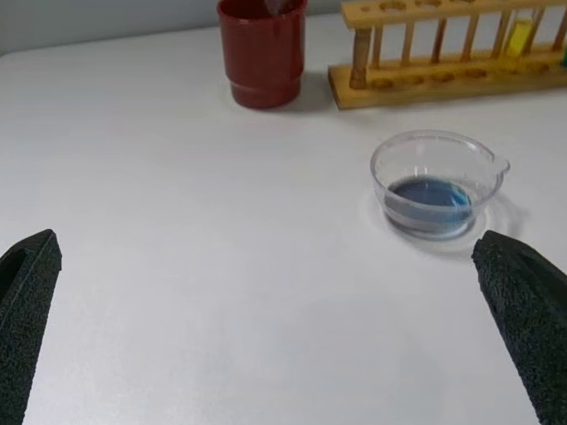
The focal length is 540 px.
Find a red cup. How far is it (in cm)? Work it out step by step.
Location: (260, 36)
Edge pixels: (222, 44), (303, 50)
Size in pixels = sqrt((303 - 222)**2 + (50 - 44)**2) = 81 px
Physical size ~ 7.2 cm
Distance = focal length * physical size / size in pixels = 540 * 7.2 / 81 = 48.0 cm
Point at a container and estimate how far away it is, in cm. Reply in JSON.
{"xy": [437, 170], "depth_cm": 41.2}
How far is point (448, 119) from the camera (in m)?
0.470
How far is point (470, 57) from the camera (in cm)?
51.2
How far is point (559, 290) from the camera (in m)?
0.097
